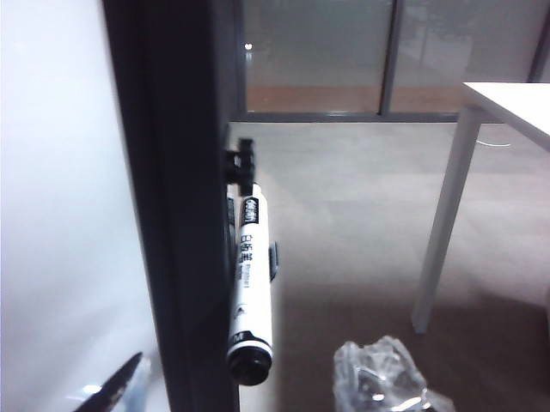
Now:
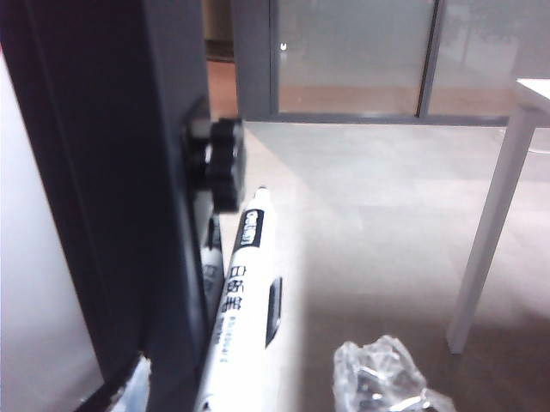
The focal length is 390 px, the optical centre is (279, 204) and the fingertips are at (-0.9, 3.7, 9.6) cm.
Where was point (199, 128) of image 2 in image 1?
[230, 145]
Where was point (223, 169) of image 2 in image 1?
[247, 171]
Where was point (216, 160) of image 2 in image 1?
[243, 165]
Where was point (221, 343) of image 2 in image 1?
[243, 279]
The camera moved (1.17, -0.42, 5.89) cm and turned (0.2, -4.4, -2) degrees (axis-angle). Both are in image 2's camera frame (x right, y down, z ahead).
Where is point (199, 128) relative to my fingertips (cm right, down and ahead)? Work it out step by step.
Same point in image 1: (230, 145)
Lens distortion: small
Without the rotation = (230, 145) rotated by (-0.2, 4.4, 2) degrees = (262, 146)
Disparity in x = 262 - 199 = 63 px
Pixels from centre = 262 - 279 = -17 px
Depth = (focal length × move right - pixels from centre × move ahead) / disparity = (390 × 1.17 - (-17) × 5.89) / 63 = (456.3 - (-100.13)) / 63 = 556.43 / 63 = 8.8 cm
Right of the camera = (x - centre x) × depth / focal length = (199 - 279) × 8.8 / 390 = -1.8 cm
Down from the camera = (y - centre y) × depth / focal length = (128 - 204) × 8.8 / 390 = -1.7 cm
Offset = (right, down, depth) - fingertips = (-1.8, -1.7, 8.8) - (-0.9, 3.7, 9.6) = (-0.9, -5.4, -0.8) cm
Between the fingers? no
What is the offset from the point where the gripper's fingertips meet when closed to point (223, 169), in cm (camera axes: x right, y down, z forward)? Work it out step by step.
Same point in image 1: (247, 171)
Lens distortion: small
Without the rotation = (247, 171) rotated by (-0.2, 4.4, 2) degrees = (278, 172)
Disparity in x = 278 - 223 = 55 px
Pixels from centre = 278 - 279 = -1 px
Depth = (focal length × move right - pixels from centre × move ahead) / disparity = (390 × 1.17 - (-1) × 5.89) / 55 = (456.3 - (-5.89)) / 55 = 462.19 / 55 = 8.4 cm
Right of the camera = (x - centre x) × depth / focal length = (223 - 279) × 8.4 / 390 = -1.2 cm
Down from the camera = (y - centre y) × depth / focal length = (169 - 204) × 8.4 / 390 = -0.8 cm
Offset = (right, down, depth) - fingertips = (-1.2, -0.8, 8.4) - (-0.9, 3.7, 9.6) = (-0.3, -4.5, -1.2) cm
Between the fingers? no
